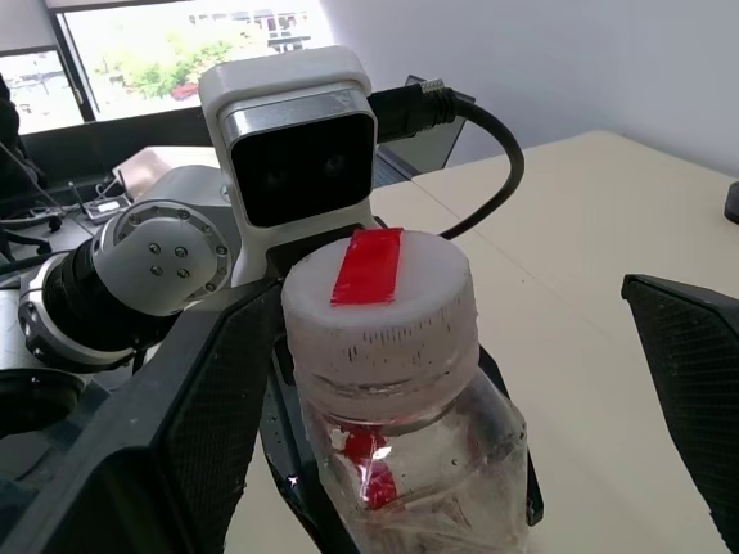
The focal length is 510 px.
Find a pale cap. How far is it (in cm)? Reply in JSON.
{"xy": [429, 300], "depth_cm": 9.1}
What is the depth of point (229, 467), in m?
0.072
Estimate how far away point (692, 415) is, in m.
0.080
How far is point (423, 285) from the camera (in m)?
0.096
